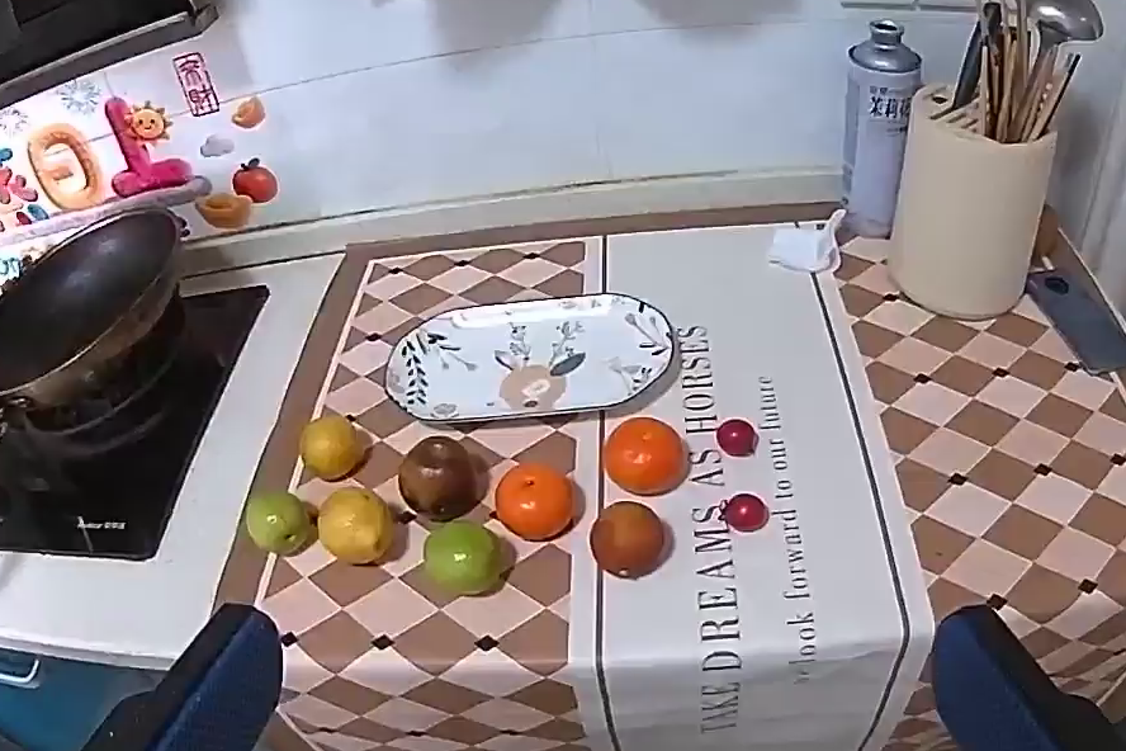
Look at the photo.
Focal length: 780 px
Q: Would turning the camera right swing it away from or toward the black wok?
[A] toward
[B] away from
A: [B] away from
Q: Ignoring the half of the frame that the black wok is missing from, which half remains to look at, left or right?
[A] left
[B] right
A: [A] left
